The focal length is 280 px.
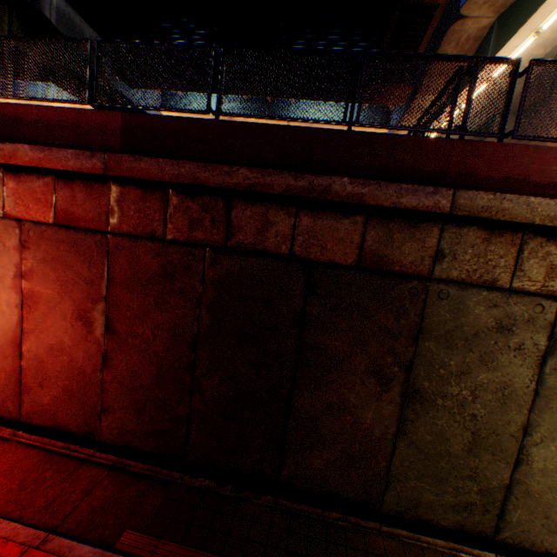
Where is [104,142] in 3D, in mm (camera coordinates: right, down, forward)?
(-3436, -2682, 5484)

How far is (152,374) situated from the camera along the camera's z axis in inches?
226

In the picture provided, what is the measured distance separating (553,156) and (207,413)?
755 centimetres

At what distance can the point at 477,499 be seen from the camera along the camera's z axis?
16.7 ft

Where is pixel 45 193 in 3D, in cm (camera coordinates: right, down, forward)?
(-466, -170, 558)

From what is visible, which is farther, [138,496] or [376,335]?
[138,496]

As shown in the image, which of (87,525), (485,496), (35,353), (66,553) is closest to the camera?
(66,553)

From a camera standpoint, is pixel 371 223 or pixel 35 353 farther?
pixel 35 353

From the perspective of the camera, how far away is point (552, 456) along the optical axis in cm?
478

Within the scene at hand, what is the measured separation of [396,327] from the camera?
16.1 ft

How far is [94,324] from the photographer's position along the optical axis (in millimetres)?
5824

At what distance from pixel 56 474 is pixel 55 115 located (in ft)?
23.5

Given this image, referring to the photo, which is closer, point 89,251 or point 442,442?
point 442,442

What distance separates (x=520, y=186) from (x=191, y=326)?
6.23 metres

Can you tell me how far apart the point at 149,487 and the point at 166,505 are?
585mm

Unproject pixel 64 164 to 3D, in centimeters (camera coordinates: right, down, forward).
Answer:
(-403, -216, 526)

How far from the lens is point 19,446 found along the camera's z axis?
19.9 ft

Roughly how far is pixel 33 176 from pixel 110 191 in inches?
67.3

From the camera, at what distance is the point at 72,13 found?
14.2 metres

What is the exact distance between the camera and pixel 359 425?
17.2ft

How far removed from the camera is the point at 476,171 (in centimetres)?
459

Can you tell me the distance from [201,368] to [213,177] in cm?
366

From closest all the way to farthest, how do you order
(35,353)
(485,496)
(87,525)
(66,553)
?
(66,553) < (87,525) < (485,496) < (35,353)
